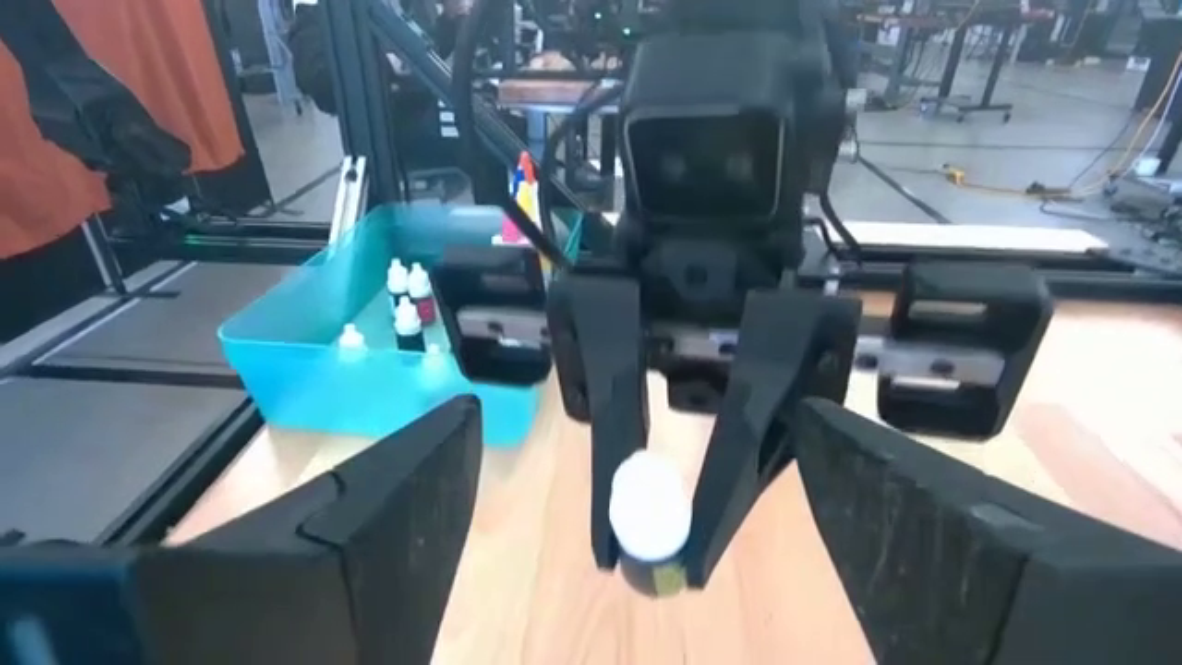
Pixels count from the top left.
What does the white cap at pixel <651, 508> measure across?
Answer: 1.9 centimetres
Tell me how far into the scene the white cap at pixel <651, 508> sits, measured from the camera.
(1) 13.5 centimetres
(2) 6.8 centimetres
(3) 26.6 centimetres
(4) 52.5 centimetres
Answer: 1
